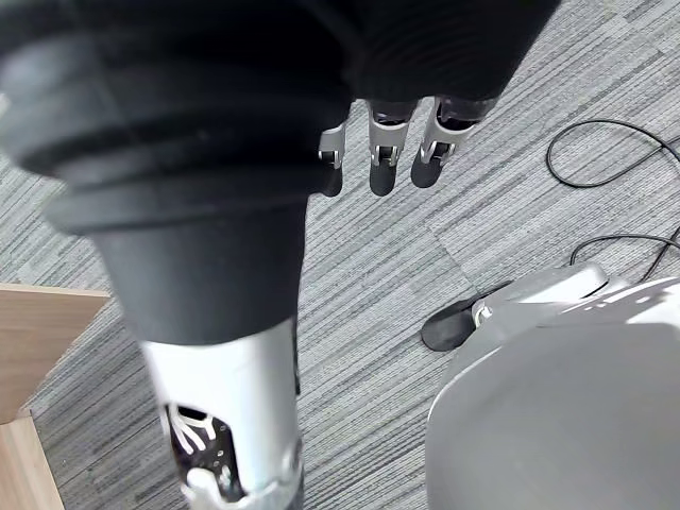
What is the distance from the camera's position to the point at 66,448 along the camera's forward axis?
796 mm

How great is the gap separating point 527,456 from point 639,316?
0.082 m

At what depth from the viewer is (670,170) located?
508 millimetres

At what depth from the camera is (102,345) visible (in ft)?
2.626

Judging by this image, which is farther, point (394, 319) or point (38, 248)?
point (38, 248)

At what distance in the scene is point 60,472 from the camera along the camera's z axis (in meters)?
0.793

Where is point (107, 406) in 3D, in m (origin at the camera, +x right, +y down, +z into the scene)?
(-0.543, 0.337, 0.774)

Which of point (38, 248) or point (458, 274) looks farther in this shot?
point (38, 248)

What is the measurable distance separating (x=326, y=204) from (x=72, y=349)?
2.511 ft

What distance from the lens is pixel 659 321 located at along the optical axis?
0.136 metres

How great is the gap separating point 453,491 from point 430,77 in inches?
6.88

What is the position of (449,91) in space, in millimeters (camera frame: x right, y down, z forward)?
(25, -37, 66)

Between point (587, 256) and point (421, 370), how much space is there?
335 mm

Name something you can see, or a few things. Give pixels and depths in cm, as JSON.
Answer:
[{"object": "wooden panel", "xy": [31, 350], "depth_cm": 66.5}]

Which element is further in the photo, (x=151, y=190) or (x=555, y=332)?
(x=555, y=332)

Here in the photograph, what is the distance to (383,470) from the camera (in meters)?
0.585

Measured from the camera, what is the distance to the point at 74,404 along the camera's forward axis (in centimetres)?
80.6

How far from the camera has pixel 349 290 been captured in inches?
25.00
